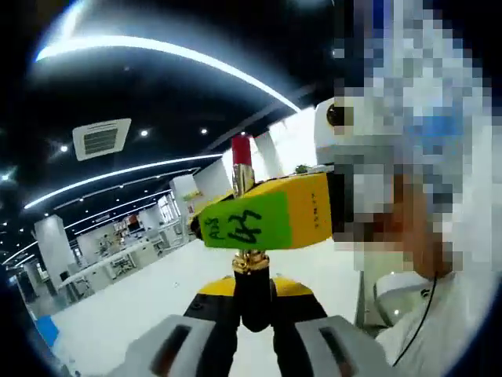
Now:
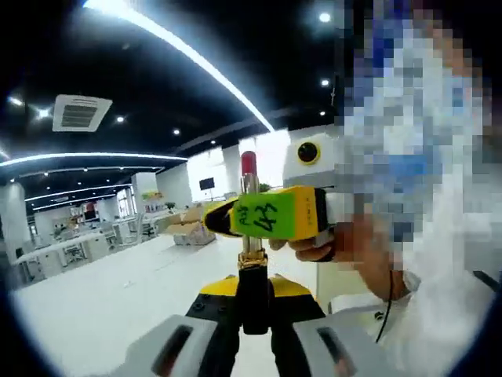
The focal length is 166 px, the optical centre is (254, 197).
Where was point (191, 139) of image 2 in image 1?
[221, 135]
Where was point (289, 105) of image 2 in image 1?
[311, 82]
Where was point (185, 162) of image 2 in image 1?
[220, 158]
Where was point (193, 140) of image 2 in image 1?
[223, 136]
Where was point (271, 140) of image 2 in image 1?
[299, 119]
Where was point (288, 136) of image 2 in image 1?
[314, 111]
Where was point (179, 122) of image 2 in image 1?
[203, 122]
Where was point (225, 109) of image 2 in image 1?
[246, 99]
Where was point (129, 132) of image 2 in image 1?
[156, 142]
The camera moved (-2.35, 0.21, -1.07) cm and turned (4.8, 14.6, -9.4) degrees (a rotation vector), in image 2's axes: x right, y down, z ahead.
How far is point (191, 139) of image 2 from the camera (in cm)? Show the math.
In image 1: (221, 135)
Lens distortion: too large to triangulate
Depth ≈ 469.5 cm
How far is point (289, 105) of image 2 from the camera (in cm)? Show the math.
In image 1: (311, 82)
Lens distortion: too large to triangulate
Depth ≈ 372.8 cm
